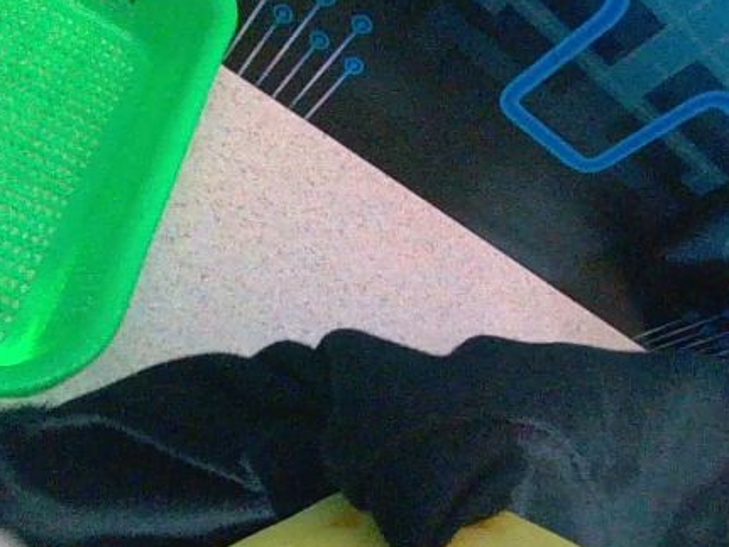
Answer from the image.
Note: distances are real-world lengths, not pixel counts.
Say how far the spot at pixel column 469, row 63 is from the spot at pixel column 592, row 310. 38.0 cm.
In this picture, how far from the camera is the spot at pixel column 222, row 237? 54.1 cm.
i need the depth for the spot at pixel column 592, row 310 79.6 cm.
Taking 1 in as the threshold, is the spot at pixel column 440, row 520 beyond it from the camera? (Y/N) Y.
